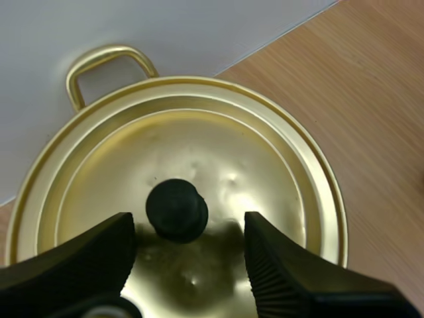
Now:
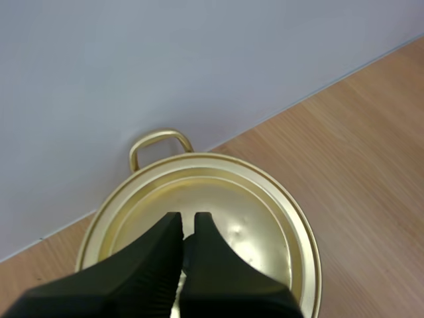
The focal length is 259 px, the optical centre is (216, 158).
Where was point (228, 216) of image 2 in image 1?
[220, 160]
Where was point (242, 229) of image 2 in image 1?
[238, 177]
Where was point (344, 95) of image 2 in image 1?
[357, 12]
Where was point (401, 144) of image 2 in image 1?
out of view
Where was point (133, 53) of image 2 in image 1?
out of view
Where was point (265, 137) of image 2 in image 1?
[262, 68]
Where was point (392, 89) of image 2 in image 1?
out of view
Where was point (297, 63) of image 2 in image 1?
out of view
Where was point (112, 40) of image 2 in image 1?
out of view
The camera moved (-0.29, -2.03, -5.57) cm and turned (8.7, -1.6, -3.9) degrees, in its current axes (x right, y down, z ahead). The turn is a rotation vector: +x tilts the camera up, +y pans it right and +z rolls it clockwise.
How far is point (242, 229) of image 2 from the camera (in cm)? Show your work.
In image 1: (238, 177)
Lens distortion: small
Without the rotation = (238, 177) rotated by (-8.7, 1.6, 3.9) degrees = (243, 219)
Shift in y = 219 - 229 = -10 px
Pixels from centre = 219 - 158 = 61 px
Depth = (focal length × move down - pixels from centre × move ahead) / shift = (259 × (-2.03) - 61 × (-5.57)) / (-10) = (-525.77 - (-339.77)) / (-10) = -186 / (-10) = 18.6 cm
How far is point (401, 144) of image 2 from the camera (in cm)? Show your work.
In image 1: out of view, so can't triangulate
Depth by eye ≈ 32.5 cm
